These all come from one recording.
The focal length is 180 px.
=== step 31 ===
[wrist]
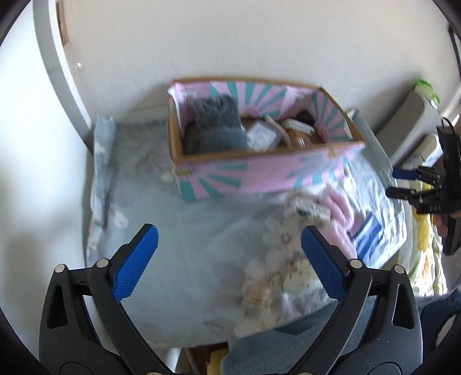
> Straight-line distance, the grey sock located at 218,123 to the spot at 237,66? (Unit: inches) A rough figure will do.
I get 5 in.
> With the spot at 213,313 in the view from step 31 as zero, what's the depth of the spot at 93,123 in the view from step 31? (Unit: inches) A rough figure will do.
Around 3 in deeper.
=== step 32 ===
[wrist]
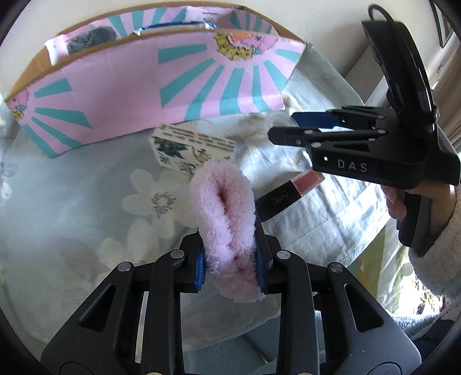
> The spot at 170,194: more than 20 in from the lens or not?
Nope
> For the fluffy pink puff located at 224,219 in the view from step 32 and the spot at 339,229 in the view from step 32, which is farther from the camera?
The spot at 339,229 in the view from step 32 is further.
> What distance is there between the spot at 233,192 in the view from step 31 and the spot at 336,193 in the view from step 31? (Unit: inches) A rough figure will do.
roughly 7 in
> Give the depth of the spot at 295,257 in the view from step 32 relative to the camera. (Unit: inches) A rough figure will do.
It's roughly 3 in from the lens.
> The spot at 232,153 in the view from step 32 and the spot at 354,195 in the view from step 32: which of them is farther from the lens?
That would be the spot at 354,195 in the view from step 32.
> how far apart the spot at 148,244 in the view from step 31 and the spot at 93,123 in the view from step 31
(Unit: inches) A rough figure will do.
Just about 14 in.
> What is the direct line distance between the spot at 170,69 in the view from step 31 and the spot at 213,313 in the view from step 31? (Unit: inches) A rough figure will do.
approx 15 in
